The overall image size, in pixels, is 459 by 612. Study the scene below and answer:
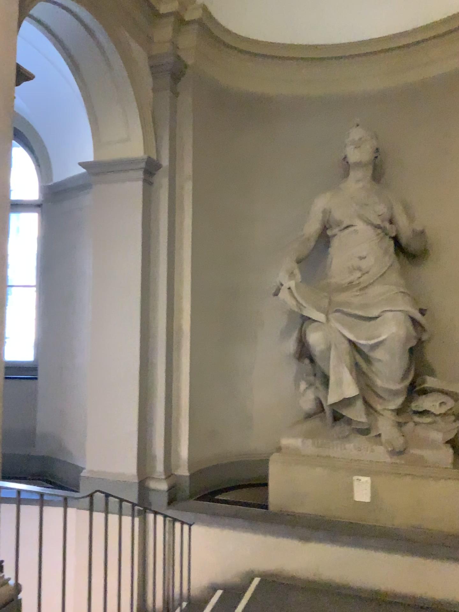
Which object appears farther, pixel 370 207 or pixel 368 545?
pixel 370 207

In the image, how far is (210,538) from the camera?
4.45m

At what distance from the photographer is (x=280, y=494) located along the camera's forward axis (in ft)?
14.9

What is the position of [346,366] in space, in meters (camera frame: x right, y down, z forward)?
(1.01, 0.57, 4.33)

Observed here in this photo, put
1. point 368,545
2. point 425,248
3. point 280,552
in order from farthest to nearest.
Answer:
point 425,248
point 280,552
point 368,545

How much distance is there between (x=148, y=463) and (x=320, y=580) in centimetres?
178

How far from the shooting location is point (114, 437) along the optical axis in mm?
4715

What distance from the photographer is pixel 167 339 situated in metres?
4.94

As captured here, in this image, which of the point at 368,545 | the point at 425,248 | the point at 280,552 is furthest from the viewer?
the point at 425,248

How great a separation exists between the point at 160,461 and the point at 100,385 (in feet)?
3.01

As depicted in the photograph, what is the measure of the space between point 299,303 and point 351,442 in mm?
1305

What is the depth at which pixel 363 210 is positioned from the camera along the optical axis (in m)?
4.97

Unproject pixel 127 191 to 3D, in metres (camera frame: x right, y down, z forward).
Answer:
(-0.97, -1.03, 4.86)

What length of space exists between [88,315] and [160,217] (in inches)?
46.6

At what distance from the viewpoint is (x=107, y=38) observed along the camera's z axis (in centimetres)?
432

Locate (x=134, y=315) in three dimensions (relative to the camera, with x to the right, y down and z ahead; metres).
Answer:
(-0.88, 0.15, 4.74)

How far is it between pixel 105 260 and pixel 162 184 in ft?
3.05

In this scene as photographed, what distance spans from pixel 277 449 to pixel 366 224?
2286 mm

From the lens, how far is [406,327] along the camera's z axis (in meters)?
4.21

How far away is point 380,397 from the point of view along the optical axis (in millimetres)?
4383

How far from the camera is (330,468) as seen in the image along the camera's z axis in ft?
14.5

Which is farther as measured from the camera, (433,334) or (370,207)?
(370,207)
